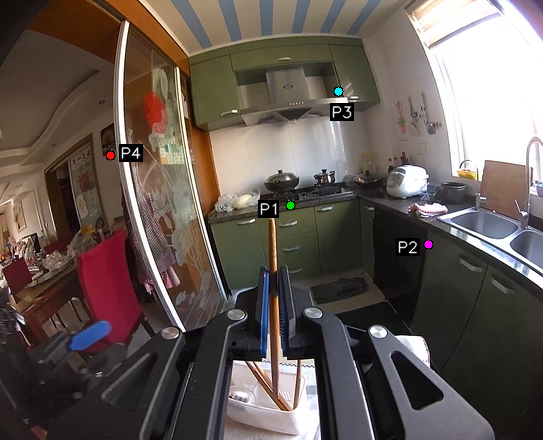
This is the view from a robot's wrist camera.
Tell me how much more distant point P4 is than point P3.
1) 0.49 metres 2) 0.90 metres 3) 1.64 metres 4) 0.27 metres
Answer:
1
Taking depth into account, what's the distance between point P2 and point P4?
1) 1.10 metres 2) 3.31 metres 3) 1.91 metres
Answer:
2
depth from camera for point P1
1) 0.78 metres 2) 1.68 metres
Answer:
2
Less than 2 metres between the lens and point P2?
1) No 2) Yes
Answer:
2
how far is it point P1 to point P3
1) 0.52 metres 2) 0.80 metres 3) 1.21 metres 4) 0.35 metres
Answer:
3
